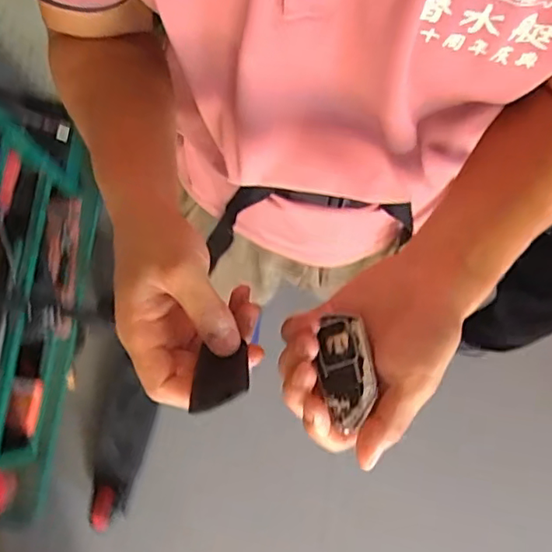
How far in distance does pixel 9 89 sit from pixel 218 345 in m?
1.25

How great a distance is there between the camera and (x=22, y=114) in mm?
1319

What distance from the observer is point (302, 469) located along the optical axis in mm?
1531

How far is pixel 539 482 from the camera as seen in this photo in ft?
4.93

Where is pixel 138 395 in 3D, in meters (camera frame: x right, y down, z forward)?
(-0.354, 0.306, 1.458)

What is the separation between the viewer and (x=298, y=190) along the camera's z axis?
0.50 metres

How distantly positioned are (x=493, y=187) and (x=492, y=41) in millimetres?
122

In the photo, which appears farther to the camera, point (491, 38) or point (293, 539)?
point (293, 539)

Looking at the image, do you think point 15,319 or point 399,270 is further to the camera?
point 15,319

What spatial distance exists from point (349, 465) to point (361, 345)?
4.270ft

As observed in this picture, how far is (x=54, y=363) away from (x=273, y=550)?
0.72 meters

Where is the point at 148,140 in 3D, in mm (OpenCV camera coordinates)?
(-97, -103, 433)

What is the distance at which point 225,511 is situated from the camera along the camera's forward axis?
1.50 m

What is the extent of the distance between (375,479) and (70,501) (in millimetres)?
795

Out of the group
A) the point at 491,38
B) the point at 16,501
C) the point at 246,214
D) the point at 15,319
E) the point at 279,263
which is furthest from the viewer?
the point at 16,501

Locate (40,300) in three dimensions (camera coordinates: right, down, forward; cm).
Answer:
(-55.2, 5.7, 133.4)

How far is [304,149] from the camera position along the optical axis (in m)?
0.46

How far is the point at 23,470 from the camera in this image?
4.340 feet

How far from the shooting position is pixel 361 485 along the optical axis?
1.54 metres

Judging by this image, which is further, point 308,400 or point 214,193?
point 214,193

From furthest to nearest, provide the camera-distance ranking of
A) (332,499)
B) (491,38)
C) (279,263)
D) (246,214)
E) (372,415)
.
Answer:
1. (332,499)
2. (279,263)
3. (246,214)
4. (372,415)
5. (491,38)

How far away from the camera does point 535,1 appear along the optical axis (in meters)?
0.28

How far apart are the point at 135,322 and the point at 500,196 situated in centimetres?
25.9
